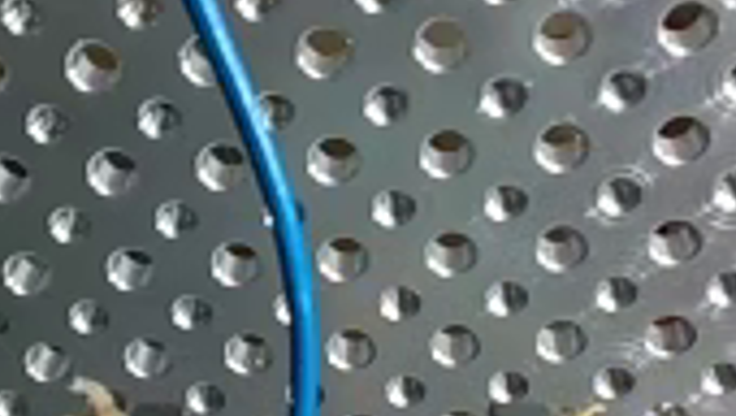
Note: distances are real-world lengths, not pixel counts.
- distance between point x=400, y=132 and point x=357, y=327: 4.1 centimeters
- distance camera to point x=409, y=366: 25.2 centimeters
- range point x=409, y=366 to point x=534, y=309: 2.7 centimeters
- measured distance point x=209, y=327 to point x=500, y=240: 5.8 centimeters
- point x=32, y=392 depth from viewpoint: 25.7 centimeters
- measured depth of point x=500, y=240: 23.9 centimeters
